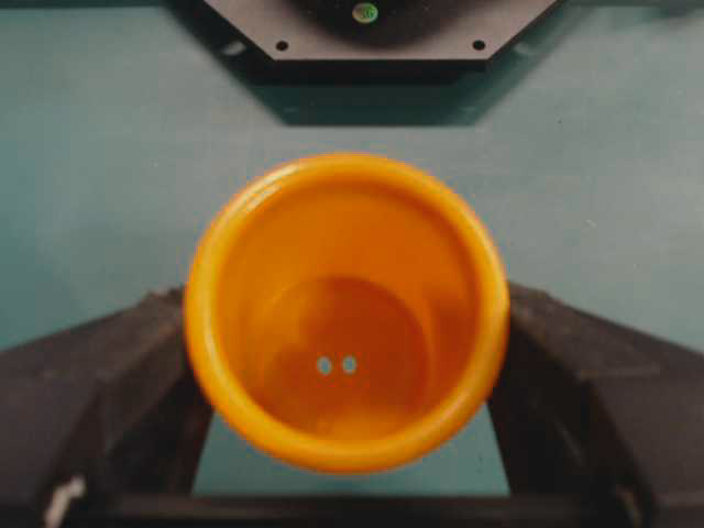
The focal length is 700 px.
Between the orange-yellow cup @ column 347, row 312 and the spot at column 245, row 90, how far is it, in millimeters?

It's about 176 millimeters.

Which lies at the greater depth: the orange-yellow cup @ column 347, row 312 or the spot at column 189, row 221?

Looks like the spot at column 189, row 221.

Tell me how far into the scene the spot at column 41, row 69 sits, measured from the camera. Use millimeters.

Its depth is about 311 millimeters.

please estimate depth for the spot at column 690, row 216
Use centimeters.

That's 27.2 centimeters.

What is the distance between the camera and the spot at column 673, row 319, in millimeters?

The depth is 252 millimeters.

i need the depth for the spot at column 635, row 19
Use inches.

I'd say 12.5 inches.

